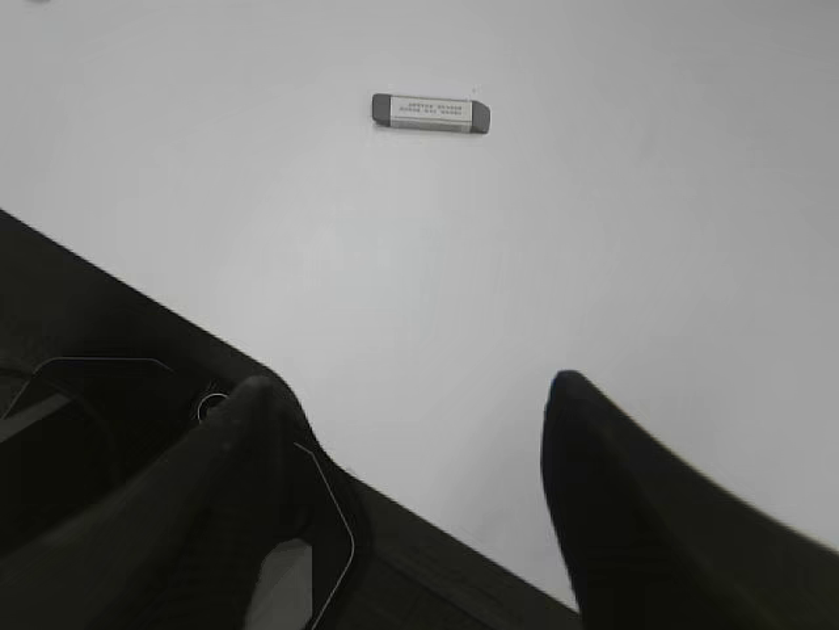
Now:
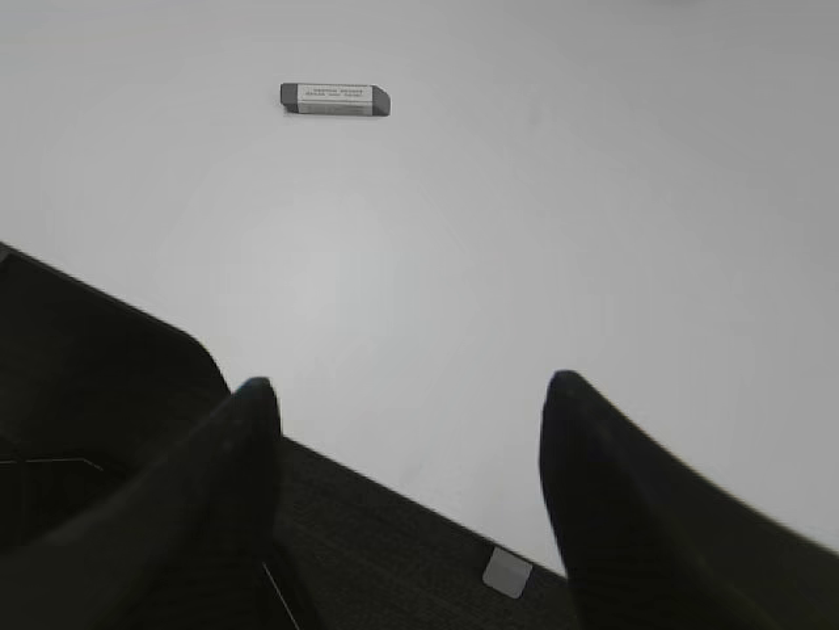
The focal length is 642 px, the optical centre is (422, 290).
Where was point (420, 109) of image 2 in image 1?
[521, 127]
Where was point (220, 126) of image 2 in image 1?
[307, 139]
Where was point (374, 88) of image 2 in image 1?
[474, 103]
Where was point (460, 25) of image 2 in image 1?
[576, 18]
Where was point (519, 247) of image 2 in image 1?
[615, 299]
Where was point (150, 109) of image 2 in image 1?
[233, 115]
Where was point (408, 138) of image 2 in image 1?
[506, 163]
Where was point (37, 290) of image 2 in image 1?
hidden
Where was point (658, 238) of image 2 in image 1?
[768, 298]
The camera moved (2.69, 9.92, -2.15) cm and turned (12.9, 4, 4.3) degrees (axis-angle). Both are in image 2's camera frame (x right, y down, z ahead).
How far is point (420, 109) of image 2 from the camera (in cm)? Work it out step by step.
In image 1: (521, 127)
Lens distortion: small
Without the rotation = (521, 127) rotated by (-12.9, -4, -4.3) degrees = (466, 271)
Shift in y = 271 − 109 = 162 px
Pixels from centre = 271 − 290 = -19 px
Depth = (focal length × move down − pixels from centre × move ahead) ÷ shift = (642 × 9.92 − (-19) × (-2.15)) ÷ 162 = (6368.64 − 40.85) ÷ 162 = 6327.79 ÷ 162 = 39.1 cm
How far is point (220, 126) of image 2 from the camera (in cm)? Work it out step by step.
In image 1: (307, 139)
Lens distortion: small
Without the rotation = (307, 139) rotated by (-12.9, -4, -4.3) degrees = (258, 296)
Shift in y = 296 − 126 = 170 px
Pixels from centre = 296 − 290 = 6 px
Depth = (focal length × move down − pixels from centre × move ahead) ÷ shift = (642 × 9.92 − 6 × (-2.15)) ÷ 170 = (6368.64 − (-12.9)) ÷ 170 = 6381.54 ÷ 170 = 37.5 cm
